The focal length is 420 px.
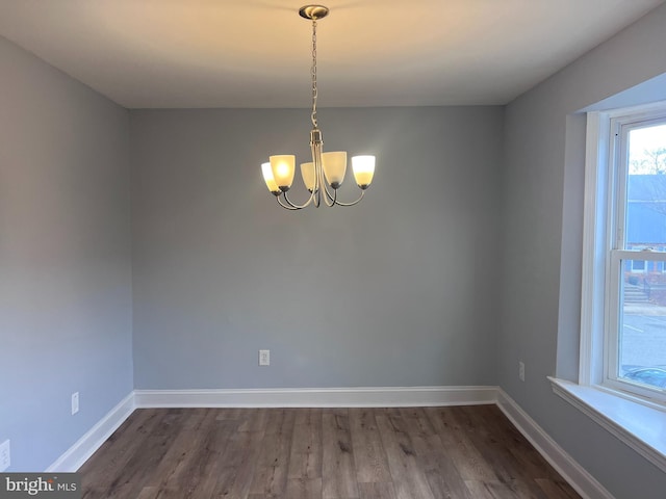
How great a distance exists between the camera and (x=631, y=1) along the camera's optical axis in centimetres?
162

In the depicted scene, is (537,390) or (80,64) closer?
(80,64)

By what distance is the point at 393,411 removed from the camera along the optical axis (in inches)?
126

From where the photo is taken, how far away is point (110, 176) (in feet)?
9.53

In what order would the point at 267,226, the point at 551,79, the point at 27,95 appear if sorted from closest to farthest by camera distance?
the point at 27,95
the point at 551,79
the point at 267,226

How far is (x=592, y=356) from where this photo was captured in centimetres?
236

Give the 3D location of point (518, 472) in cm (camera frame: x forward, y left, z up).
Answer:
(241, -108, -129)

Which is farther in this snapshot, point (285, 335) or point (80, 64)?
point (285, 335)

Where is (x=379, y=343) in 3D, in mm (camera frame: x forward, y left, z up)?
(3283, -365, -743)

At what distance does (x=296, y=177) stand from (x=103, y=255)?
1462 millimetres

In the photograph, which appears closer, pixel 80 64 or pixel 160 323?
pixel 80 64

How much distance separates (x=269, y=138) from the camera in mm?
3184

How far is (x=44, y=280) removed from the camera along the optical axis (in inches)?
86.4

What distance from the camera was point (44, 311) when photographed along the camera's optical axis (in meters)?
2.20

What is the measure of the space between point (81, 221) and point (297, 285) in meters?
1.51

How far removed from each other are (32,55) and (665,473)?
3446 mm

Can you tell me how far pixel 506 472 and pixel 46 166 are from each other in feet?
10.1

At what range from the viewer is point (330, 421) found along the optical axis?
303cm

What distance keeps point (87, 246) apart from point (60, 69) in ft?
3.39

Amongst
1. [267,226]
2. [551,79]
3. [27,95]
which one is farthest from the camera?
[267,226]

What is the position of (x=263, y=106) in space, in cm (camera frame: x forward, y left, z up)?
(313, 52, 108)

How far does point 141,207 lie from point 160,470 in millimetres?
1844

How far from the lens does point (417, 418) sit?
3082 mm
